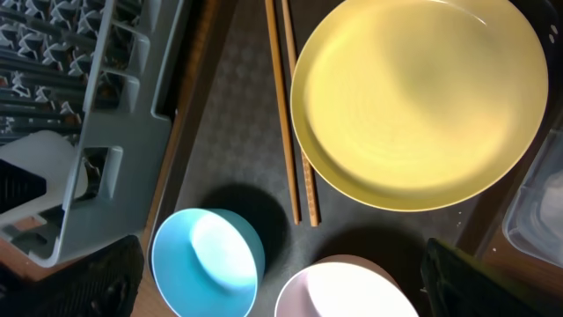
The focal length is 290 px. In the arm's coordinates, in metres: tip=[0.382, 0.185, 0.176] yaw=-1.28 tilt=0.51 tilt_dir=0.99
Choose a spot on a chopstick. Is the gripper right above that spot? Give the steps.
Chopstick: at (290, 142)
Where the gripper would land: (343, 190)
Offset right in the image ≈ -0.052 m
Offset up in the image ≈ 0.042 m
Image right, in the arm's axes = (cos(yaw), sin(yaw)) = (cos(-1.28), sin(-1.28)) = (0.287, -0.958)
Image up, in the arm's axes = (-sin(yaw), cos(yaw)) = (0.958, 0.287)
Move = offset right * image right + offset up * image up = -0.052 * (0.287, -0.958) + 0.042 * (0.958, 0.287) = (0.025, 0.062) m
Target = tip + move = (0.382, 0.185) + (0.025, 0.062) = (0.407, 0.247) m
Distance to move = sqrt(0.025^2 + 0.062^2) = 0.067 m
Lined up (within 0.02 m)? 0.067 >= 0.02, so no
